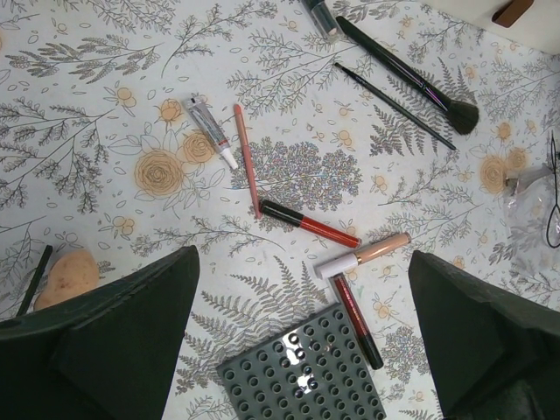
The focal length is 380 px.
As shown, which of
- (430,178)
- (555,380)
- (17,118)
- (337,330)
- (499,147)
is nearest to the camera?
(555,380)

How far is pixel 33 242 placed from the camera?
1.005ft

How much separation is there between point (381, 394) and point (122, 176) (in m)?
0.325

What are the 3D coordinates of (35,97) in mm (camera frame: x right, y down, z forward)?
(-192, -89, 311)

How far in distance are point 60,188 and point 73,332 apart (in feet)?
0.901

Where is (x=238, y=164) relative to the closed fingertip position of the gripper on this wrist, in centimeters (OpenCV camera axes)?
(-4.7, -6.1, 20.0)

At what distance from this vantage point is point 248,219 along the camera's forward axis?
1.146 feet

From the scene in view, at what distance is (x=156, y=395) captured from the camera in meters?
0.114

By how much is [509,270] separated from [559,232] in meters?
0.095

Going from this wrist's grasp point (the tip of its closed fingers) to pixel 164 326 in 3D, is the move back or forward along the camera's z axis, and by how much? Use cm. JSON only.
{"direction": "back", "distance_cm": 2.9}

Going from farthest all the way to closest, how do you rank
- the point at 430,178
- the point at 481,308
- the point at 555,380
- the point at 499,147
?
the point at 499,147 → the point at 430,178 → the point at 481,308 → the point at 555,380

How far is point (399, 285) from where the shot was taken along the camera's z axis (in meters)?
0.387

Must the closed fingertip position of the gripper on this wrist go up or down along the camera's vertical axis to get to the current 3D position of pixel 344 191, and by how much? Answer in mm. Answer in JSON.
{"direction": "up", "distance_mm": 39}

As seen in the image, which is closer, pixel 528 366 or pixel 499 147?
pixel 528 366

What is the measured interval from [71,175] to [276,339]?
0.729 feet

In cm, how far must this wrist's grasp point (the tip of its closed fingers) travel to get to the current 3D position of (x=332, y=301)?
23.3

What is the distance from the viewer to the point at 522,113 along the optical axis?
0.439 metres

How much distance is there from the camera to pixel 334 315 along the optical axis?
35.4 centimetres

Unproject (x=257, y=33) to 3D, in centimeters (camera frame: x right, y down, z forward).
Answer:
(-2.0, -16.6, 35.8)

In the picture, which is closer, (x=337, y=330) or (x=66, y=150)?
(x=66, y=150)

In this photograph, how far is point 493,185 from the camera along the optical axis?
0.423m

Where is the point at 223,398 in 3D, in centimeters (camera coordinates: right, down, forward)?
(-5.0, 16.9, 33.7)

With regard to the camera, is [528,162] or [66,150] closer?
[66,150]

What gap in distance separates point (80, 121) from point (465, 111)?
0.374m

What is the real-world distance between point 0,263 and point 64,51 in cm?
17.4

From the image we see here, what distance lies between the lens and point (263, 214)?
13.90 inches

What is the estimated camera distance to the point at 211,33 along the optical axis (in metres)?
0.347
